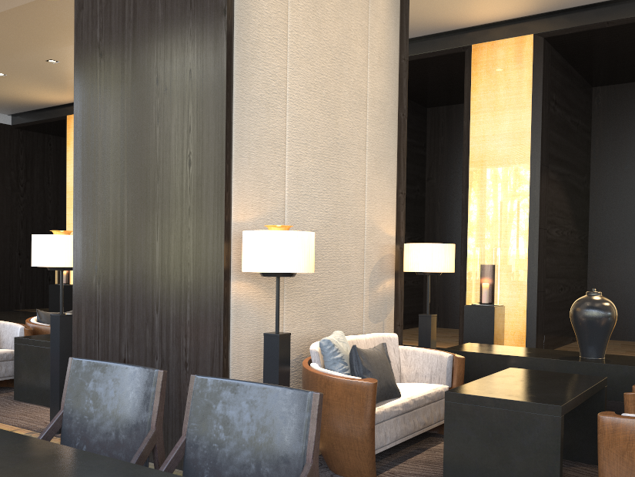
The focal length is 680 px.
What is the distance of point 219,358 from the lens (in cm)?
357

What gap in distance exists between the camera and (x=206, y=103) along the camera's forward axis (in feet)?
12.1

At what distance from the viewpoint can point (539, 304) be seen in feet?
29.6

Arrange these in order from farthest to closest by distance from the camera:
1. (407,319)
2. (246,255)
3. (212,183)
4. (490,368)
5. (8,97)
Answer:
(8,97) > (407,319) > (490,368) > (212,183) > (246,255)

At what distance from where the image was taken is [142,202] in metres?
3.94

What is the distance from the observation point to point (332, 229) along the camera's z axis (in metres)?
4.51

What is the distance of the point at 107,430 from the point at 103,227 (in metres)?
2.17

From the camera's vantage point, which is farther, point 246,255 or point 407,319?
point 407,319

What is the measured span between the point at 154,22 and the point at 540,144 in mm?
6332

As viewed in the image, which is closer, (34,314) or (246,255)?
(246,255)

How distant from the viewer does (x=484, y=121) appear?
9.36 meters

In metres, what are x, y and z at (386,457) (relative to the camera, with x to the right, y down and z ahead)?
(0.41, 1.31, 4.02)

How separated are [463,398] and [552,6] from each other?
6.82 m

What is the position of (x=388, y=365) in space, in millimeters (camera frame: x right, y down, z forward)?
(426, 764, 4063)

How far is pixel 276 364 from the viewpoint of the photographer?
345cm

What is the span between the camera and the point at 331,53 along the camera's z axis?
4516 mm

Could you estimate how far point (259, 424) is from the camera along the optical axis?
1.86 metres

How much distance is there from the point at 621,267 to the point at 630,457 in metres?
9.09

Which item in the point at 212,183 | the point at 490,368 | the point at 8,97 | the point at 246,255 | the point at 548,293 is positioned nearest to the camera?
the point at 246,255

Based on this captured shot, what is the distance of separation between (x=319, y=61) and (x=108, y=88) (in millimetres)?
1308

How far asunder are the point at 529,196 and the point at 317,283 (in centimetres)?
544

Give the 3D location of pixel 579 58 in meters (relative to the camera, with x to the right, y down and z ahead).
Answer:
(3.71, -2.54, 9.90)

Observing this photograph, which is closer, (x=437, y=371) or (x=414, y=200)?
(x=437, y=371)
